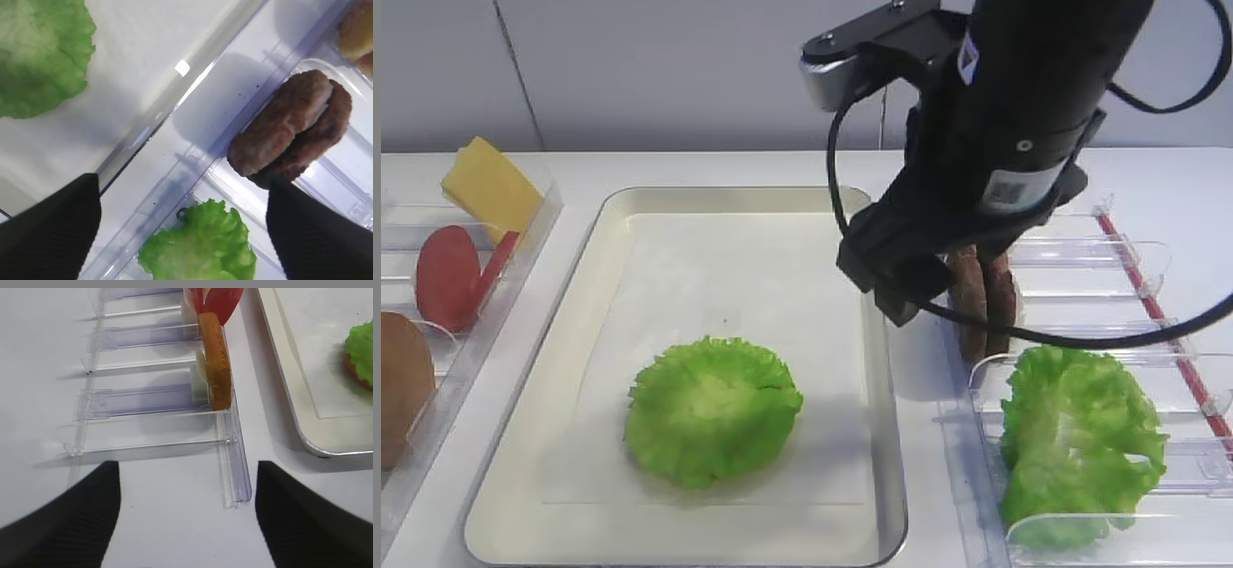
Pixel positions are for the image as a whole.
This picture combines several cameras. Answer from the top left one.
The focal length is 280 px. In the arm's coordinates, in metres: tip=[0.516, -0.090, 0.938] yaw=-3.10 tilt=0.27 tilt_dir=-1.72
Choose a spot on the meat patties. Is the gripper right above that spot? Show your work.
Meat patties: pixel (289, 133)
Spot straight below the gripper: (178, 142)
Offset right in the image ≈ 0.059 m
Offset up in the image ≈ 0.021 m
Image right, in the arm's axes = (cos(yaw), sin(yaw)) = (cos(-3.10), sin(-3.10)) = (-0.999, -0.042)
Image up, in the arm's axes = (-sin(yaw), cos(yaw)) = (0.042, -0.999)
Move = offset right · image right + offset up · image up = 0.059 · (-0.999, -0.042) + 0.021 · (0.042, -0.999) = (-0.058, -0.023) m
Target = tip + move = (0.516, -0.090) + (-0.058, -0.023) = (0.458, -0.113) m
Length of the move = √((-0.058)² + (-0.023)²) = 0.062 m
Lined up (within 0.02 m)? 0.062 ≥ 0.02, so no
